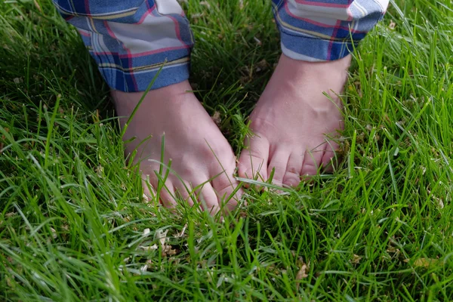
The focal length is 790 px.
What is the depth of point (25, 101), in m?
0.642
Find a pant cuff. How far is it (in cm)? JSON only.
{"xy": [146, 75], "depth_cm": 61.1}
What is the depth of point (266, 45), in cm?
70.0
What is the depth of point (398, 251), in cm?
52.6
